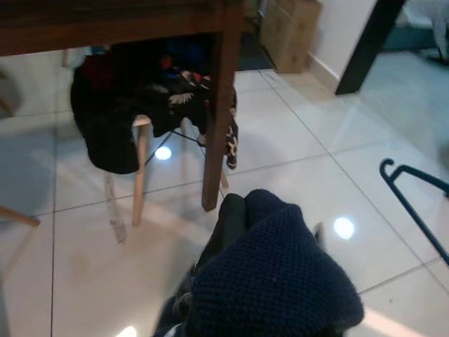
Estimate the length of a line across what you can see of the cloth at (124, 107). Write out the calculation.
True size ≈ 33.1 cm
Opposite edges: (74, 113), (209, 99)
Size in the image = √((209 - 74)² + (113 - 99)²) = 136 px
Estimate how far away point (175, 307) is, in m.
0.125
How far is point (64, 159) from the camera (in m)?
1.014
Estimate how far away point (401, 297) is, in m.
0.853
